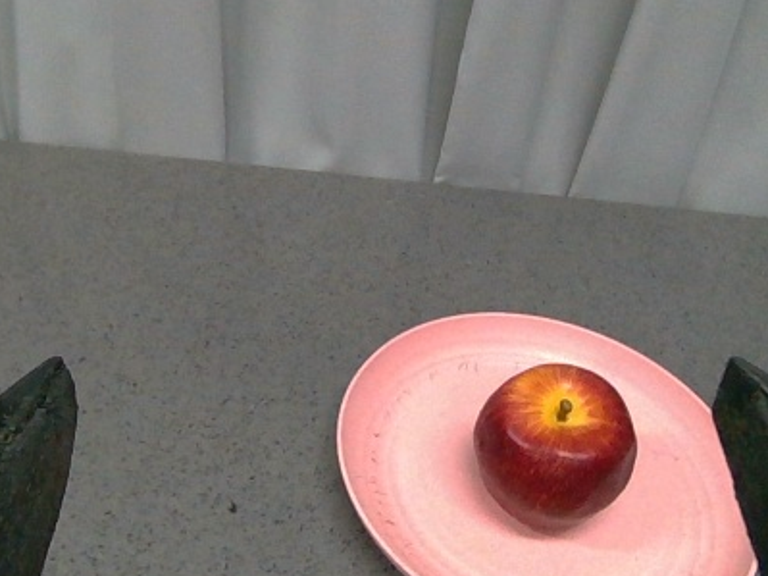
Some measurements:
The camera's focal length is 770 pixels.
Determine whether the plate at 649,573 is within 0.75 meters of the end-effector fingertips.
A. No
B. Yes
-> B
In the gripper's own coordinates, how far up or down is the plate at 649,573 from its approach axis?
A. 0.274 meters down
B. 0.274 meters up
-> A
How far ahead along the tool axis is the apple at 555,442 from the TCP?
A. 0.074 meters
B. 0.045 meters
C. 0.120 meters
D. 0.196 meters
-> D
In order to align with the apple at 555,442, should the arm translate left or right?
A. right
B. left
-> A
